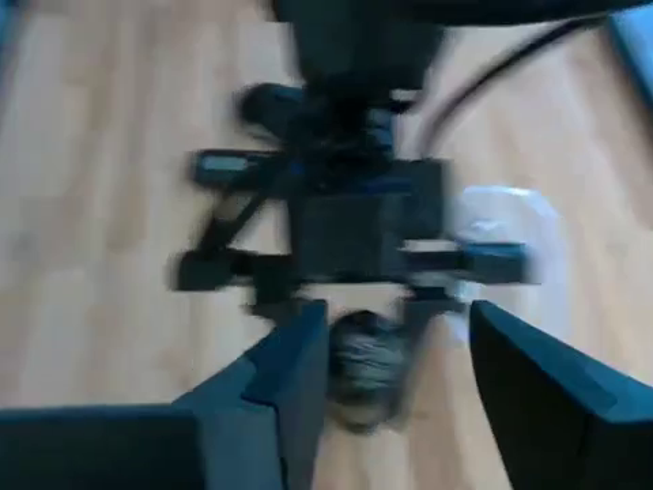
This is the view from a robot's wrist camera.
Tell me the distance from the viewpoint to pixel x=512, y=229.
40.9 centimetres
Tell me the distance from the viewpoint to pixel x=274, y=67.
52.8 centimetres
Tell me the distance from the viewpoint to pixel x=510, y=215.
41.6 centimetres
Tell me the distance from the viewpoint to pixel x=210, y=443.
4.1 centimetres
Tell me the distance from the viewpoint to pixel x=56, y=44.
57.0 centimetres
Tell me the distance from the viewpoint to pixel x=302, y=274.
20.4 centimetres
